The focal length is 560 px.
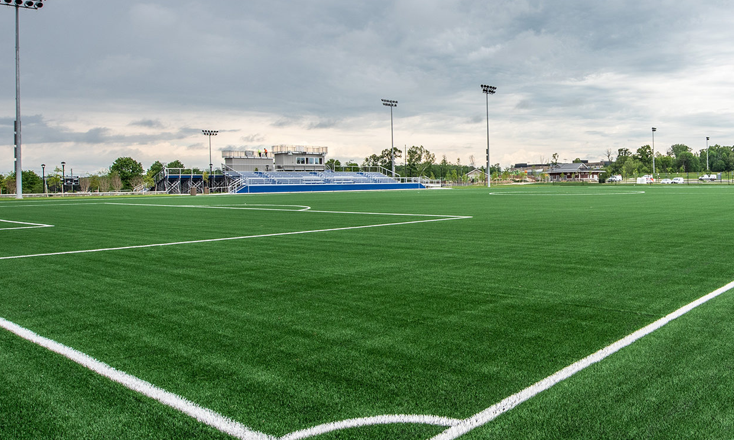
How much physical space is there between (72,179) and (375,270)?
85.8 m

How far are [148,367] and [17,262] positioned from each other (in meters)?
6.04

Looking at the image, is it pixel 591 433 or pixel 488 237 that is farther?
pixel 488 237

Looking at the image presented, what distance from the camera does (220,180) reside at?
7555cm

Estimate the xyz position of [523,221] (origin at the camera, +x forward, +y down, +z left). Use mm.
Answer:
(13924, 51, -4004)

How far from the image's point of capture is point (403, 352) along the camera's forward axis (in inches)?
149

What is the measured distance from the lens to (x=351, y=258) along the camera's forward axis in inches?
324

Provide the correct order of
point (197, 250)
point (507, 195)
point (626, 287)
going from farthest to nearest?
point (507, 195)
point (197, 250)
point (626, 287)

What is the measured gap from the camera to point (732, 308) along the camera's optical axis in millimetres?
4555

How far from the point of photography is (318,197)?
122 feet

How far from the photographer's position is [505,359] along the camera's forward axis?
11.7 ft

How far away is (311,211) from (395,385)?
1702cm

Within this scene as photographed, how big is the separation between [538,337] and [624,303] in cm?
140

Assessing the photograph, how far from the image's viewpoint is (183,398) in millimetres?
3225

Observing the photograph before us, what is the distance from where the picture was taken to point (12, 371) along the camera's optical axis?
384 cm

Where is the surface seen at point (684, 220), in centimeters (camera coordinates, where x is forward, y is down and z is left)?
(1327, 1, -804)

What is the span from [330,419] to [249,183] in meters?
64.7

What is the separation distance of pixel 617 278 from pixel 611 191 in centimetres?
3885

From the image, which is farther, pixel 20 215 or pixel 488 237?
pixel 20 215

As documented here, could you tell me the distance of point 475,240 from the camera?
1010cm

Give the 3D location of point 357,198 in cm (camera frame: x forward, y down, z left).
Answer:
(3412, -132, 40)

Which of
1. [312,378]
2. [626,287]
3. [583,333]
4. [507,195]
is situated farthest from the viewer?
[507,195]
